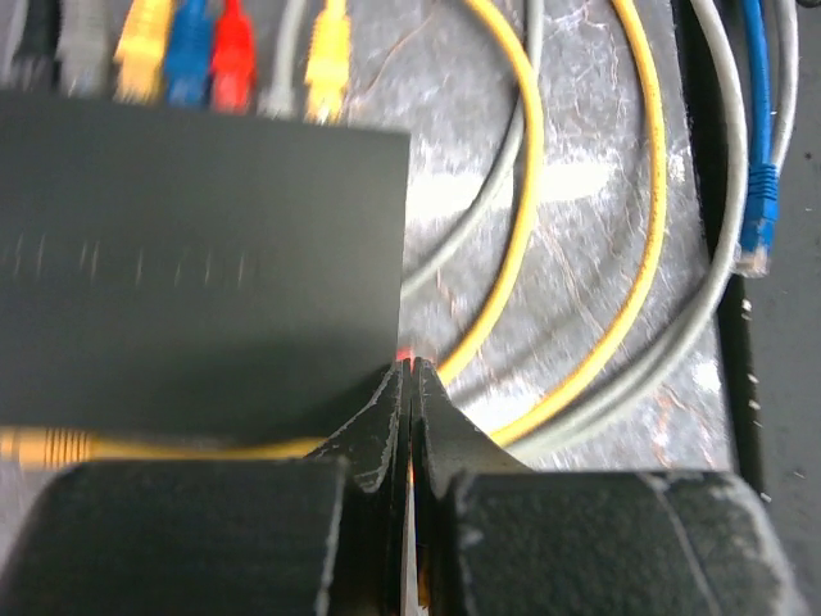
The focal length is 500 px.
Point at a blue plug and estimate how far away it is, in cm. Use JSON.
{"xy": [189, 51], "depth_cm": 15.7}
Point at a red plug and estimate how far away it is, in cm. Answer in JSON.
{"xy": [232, 64], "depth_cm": 16.1}
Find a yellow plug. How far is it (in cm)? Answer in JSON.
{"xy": [144, 41], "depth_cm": 15.3}
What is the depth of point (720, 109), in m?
0.211
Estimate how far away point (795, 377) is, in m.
0.220
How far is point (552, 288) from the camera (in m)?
0.204
